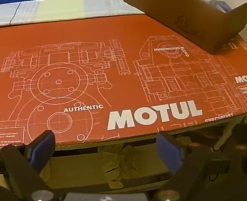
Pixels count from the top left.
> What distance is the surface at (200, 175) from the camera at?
Roughly 3.0 in.
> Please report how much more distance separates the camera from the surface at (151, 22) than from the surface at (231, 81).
Approximately 5.2 in.
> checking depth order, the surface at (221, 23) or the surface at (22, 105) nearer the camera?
That would be the surface at (22, 105).
